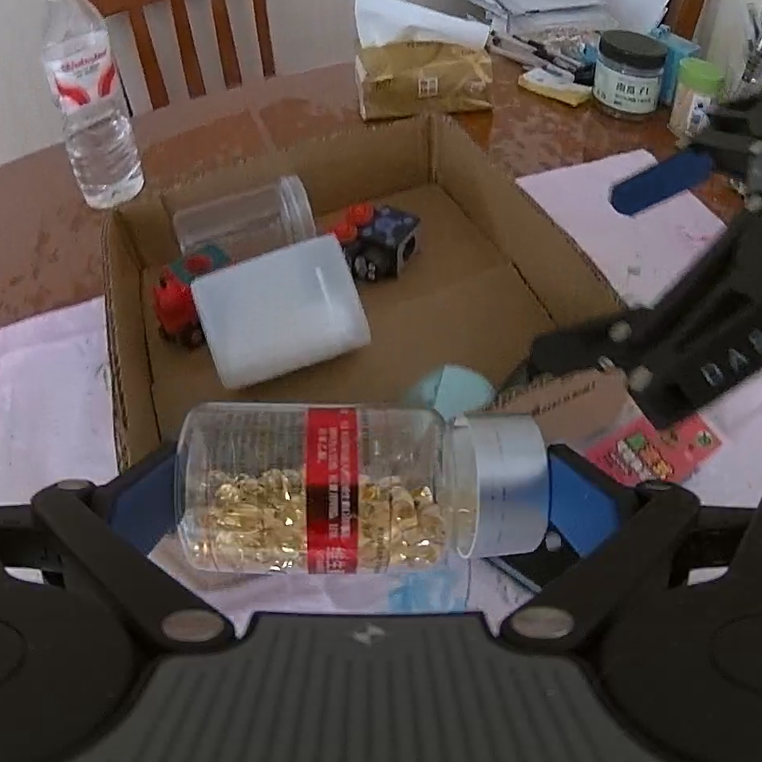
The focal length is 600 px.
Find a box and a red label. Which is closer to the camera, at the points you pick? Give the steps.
Box: at (495, 275), depth ≈ 37.6 cm
Red label: at (332, 456), depth ≈ 12.0 cm
Compare the depths: 12.0 < 37.6
Closer to the camera: red label
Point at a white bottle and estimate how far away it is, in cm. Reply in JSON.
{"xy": [84, 77], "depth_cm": 40.8}
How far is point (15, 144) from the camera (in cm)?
112.9
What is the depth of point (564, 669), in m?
0.051
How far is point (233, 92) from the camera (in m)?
0.629
